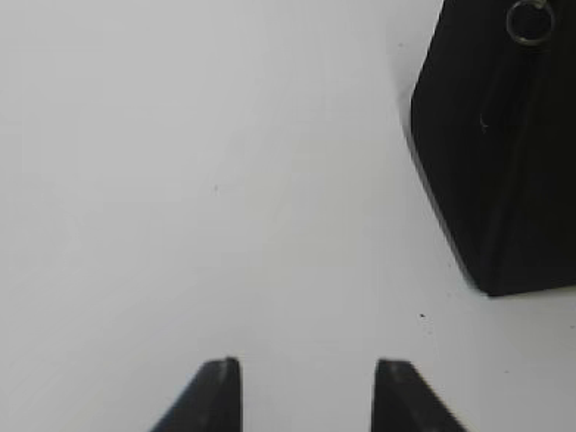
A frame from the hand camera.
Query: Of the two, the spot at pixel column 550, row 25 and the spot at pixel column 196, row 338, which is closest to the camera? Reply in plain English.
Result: In the comparison between the spot at pixel column 550, row 25 and the spot at pixel column 196, row 338, the closer to the camera is the spot at pixel column 550, row 25.
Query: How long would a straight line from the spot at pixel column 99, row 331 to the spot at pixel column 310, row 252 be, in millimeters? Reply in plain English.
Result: The actual distance between the spot at pixel column 99, row 331 and the spot at pixel column 310, row 252 is close to 132 mm.
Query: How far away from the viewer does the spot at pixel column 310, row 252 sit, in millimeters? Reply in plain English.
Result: The distance between the camera and the spot at pixel column 310, row 252 comes out to 446 mm.
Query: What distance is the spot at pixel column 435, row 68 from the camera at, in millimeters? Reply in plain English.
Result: The distance between the camera and the spot at pixel column 435, row 68 comes out to 464 mm.
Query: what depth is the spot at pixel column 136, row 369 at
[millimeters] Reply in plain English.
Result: The photo places the spot at pixel column 136, row 369 at a depth of 392 mm.
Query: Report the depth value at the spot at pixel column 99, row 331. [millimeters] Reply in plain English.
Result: The spot at pixel column 99, row 331 appears at a camera distance of 408 mm.
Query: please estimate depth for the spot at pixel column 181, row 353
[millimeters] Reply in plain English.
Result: From the viewpoint of this photo, the spot at pixel column 181, row 353 is 398 mm away.
